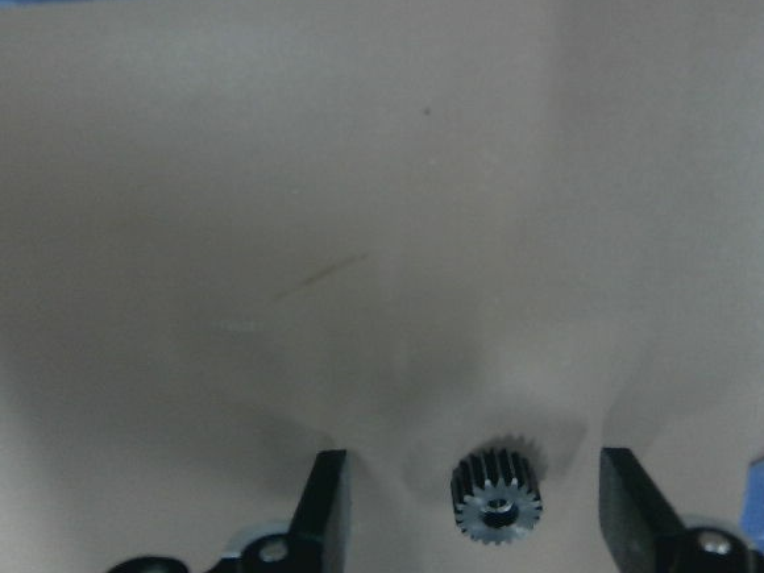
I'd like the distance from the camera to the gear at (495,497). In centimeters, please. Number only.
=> 14.6
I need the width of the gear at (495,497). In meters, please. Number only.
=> 0.021
